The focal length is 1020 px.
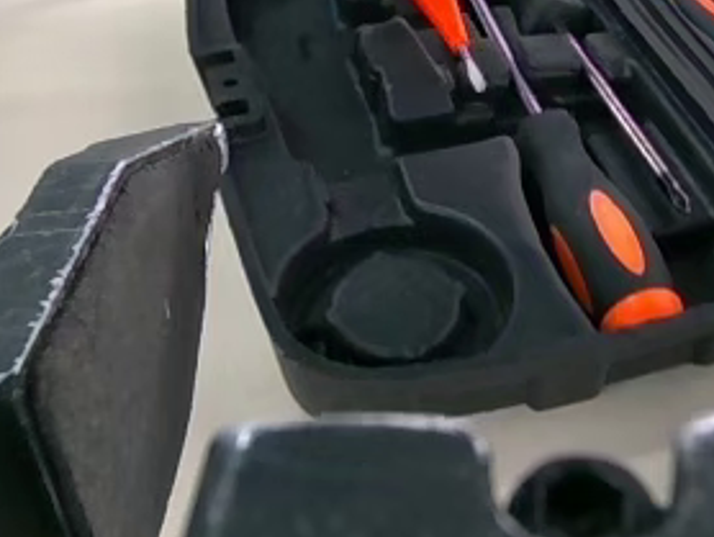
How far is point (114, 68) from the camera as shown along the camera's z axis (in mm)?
366

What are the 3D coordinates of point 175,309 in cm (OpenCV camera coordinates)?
(-1.5, 0.3, 9.0)

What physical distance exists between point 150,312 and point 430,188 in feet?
0.659

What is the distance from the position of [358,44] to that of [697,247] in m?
0.132

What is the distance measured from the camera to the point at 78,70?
36.6cm

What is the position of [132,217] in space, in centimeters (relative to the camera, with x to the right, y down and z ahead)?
(-1.7, -0.4, 7.9)

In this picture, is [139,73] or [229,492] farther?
[139,73]

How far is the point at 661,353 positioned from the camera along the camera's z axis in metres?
0.233

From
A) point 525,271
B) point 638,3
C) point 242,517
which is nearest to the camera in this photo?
point 242,517

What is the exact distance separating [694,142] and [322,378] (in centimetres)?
13.0

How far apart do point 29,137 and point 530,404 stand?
0.194 metres

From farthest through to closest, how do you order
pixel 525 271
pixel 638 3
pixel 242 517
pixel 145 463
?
pixel 638 3
pixel 525 271
pixel 145 463
pixel 242 517

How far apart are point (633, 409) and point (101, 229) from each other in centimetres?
20.1

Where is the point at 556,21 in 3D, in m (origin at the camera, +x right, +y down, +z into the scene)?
(0.067, -0.082, 0.328)

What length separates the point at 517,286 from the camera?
0.250 m

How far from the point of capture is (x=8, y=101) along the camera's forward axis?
1.166 feet

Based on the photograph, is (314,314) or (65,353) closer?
(65,353)

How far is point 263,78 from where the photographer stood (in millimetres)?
338

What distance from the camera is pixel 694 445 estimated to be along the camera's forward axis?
2.09 inches

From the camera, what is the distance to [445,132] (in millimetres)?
308

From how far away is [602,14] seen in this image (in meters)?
0.330

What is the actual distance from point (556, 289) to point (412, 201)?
0.050m

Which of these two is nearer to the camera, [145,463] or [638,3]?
[145,463]
